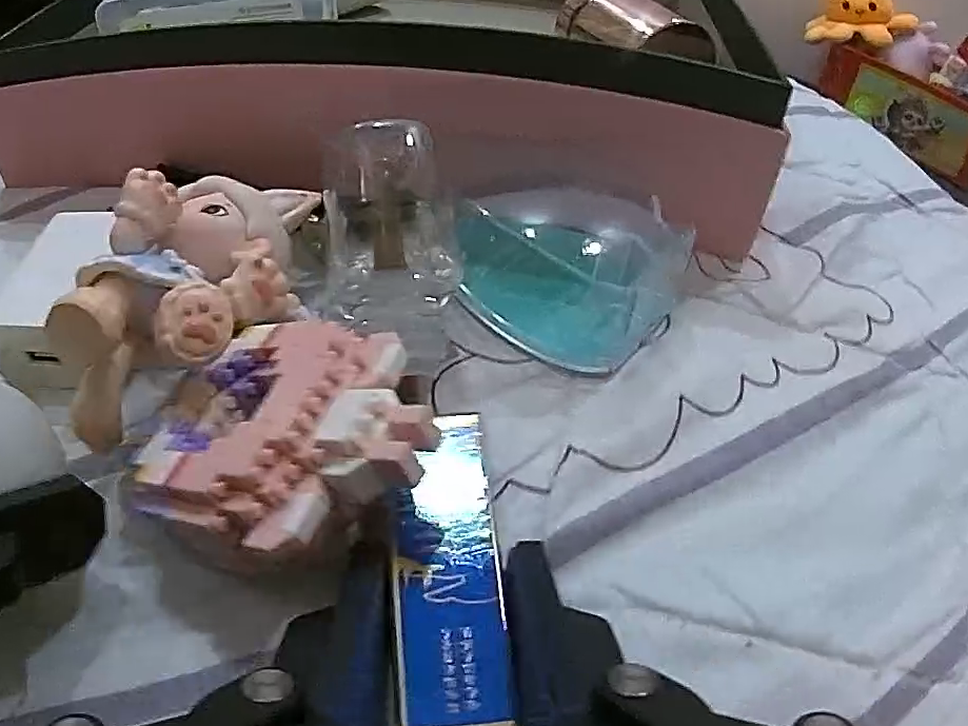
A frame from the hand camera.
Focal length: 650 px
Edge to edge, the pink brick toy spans 2.1 inches.
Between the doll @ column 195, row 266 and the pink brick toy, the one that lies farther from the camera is the doll.
